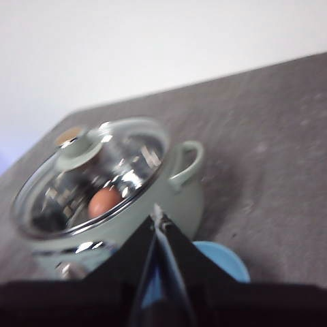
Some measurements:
- Is the steamer near (139, 203) positioned to the left or right of the gripper in this frame? Answer in a sentence.
- The lateral correction needed for the steamer near (139, 203) is to the left.
- Is the steamer near (139, 203) beyond where the jaws end up after a 0.3 meters advance along their pointing direction? (yes/no)
- no
